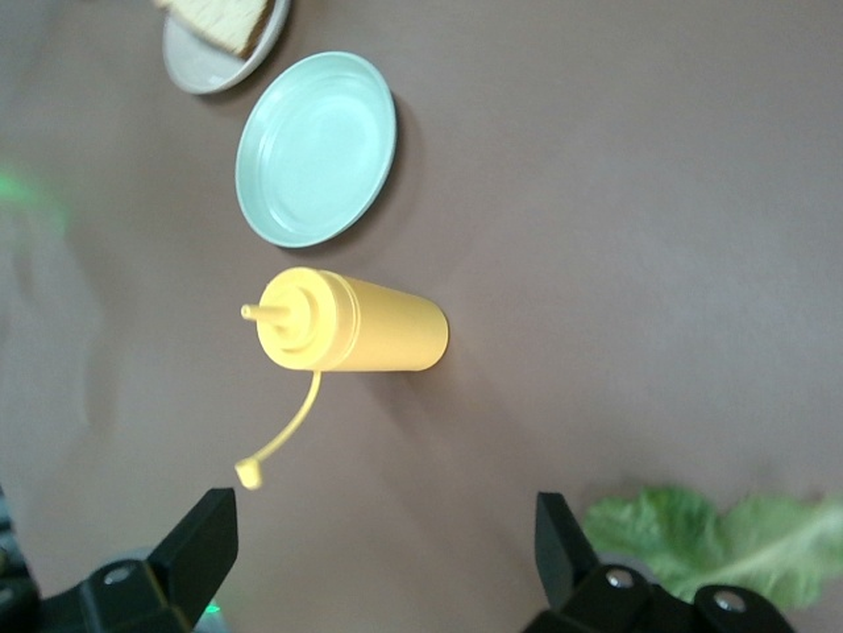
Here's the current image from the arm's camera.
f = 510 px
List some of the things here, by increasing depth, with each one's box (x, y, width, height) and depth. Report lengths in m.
- yellow squeeze bottle: [237, 268, 212, 221]; 0.294 m
- green lettuce leaf: [582, 487, 261, 124]; 0.297 m
- light blue plate: [236, 51, 160, 197]; 0.524 m
- white plate: [163, 0, 127, 94]; 0.629 m

